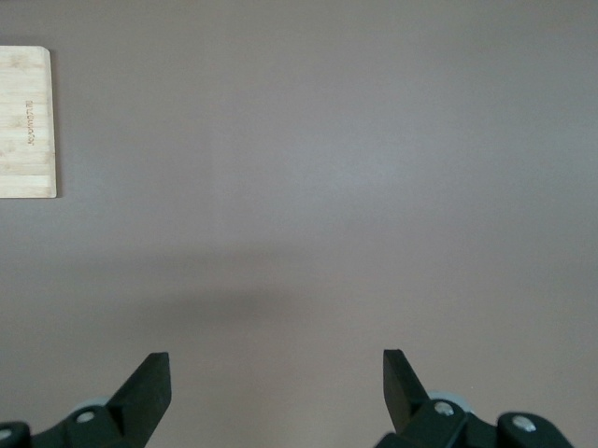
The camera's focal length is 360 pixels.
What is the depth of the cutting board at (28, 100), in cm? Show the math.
Physical size ≈ 23.7 cm
Edges: (28, 47), (28, 197)
Size in the image = 197 − 47 = 150 px
Distance = focal length × physical size ÷ size in the image = 360 × 23.7 ÷ 150 = 56.9 cm
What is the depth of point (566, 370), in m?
0.63
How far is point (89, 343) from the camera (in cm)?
61.4
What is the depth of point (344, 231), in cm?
60.6
